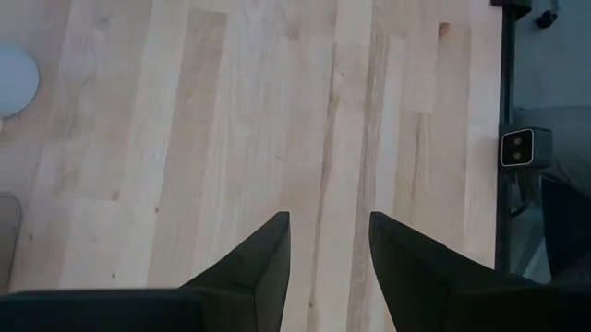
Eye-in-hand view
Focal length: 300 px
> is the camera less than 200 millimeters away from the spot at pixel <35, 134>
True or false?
false
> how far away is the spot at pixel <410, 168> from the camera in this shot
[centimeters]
37.8 centimeters
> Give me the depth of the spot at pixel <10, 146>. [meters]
0.336 meters
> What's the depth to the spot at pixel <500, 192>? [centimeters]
38.5 centimeters
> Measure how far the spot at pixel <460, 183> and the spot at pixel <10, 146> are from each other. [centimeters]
53.8 centimeters
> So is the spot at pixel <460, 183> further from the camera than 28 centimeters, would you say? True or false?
true
